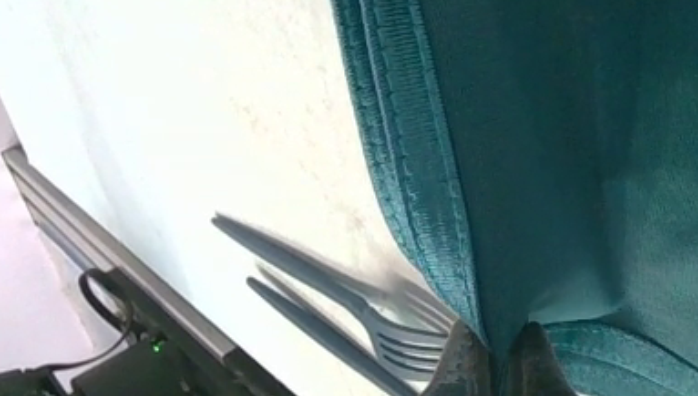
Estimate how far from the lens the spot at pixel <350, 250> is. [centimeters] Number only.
28.8
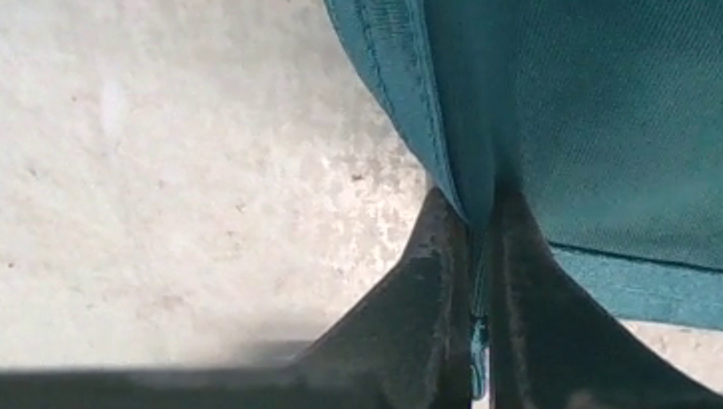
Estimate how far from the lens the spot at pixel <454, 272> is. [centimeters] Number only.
10.8
